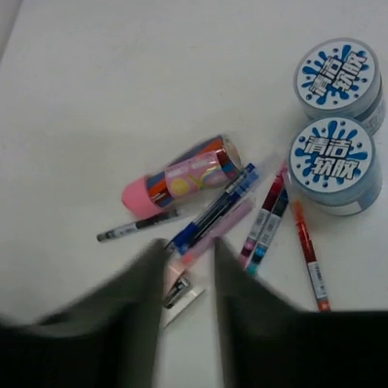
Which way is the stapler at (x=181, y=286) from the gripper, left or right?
left

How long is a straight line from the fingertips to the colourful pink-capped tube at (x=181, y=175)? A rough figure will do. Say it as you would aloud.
twenty-two centimetres

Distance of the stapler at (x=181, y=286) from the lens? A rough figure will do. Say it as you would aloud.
thirty-six centimetres

